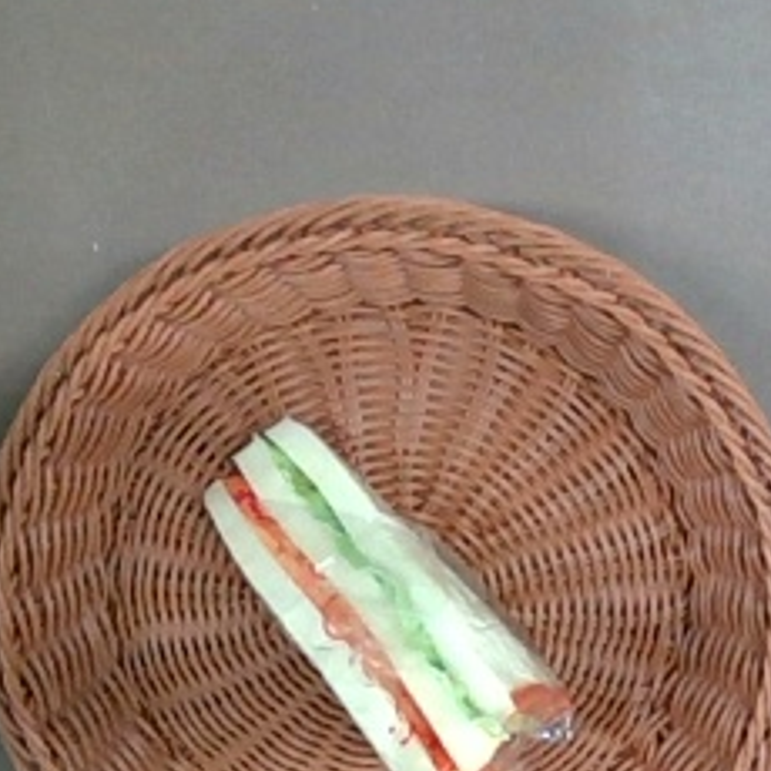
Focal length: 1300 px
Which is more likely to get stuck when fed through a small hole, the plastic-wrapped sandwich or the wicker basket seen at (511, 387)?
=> The wicker basket.
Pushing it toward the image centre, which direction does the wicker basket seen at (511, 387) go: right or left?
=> Left.
